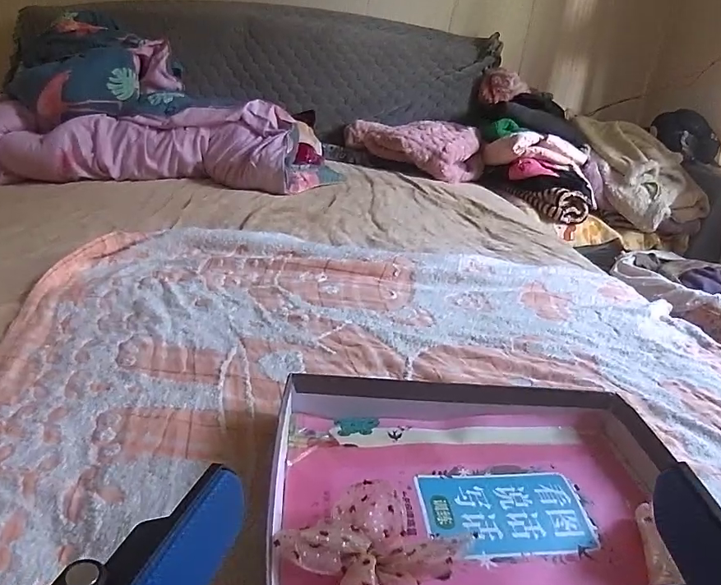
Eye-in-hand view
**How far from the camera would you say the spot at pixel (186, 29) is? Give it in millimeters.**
1823 mm

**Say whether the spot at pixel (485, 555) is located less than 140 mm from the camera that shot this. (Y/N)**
N

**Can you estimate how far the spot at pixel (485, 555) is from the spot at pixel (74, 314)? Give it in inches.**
19.5 in

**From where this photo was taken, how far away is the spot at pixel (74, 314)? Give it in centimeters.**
52.0 cm

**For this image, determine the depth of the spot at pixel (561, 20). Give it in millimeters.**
2151 mm

